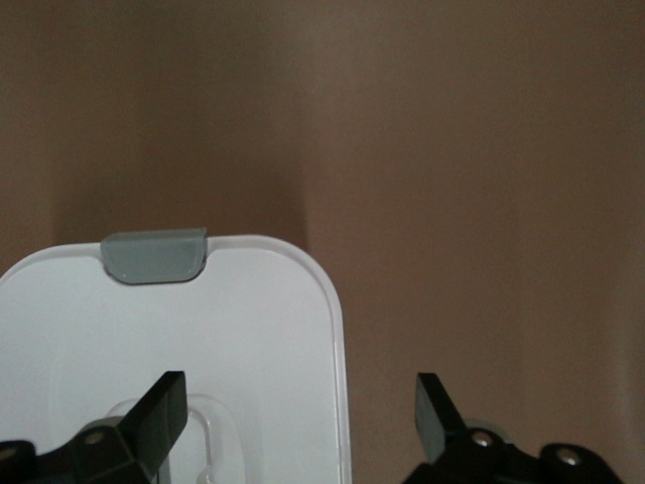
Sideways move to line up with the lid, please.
left by 3.7 cm
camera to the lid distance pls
25.3 cm
